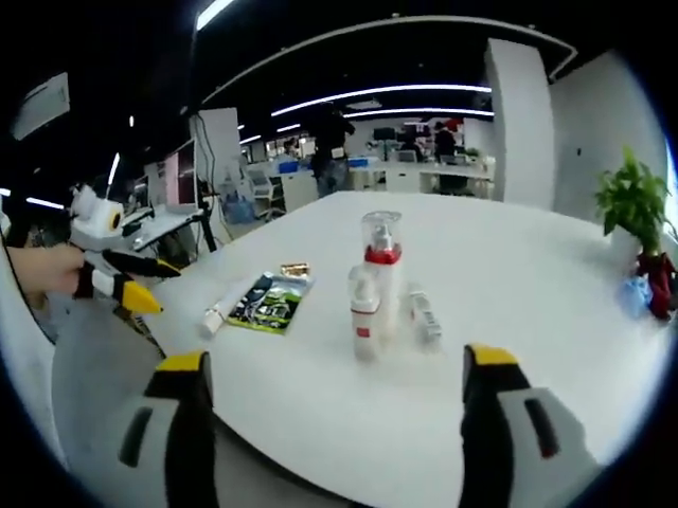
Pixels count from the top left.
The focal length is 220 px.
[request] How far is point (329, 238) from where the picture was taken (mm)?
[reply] around 631mm
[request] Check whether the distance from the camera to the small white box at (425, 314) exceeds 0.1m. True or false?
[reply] true
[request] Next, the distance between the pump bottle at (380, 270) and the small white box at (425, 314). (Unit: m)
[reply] around 0.104m
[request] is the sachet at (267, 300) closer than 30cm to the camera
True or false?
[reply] false
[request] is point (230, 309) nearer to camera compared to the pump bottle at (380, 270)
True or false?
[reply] false
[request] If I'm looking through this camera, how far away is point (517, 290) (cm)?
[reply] around 31.1cm
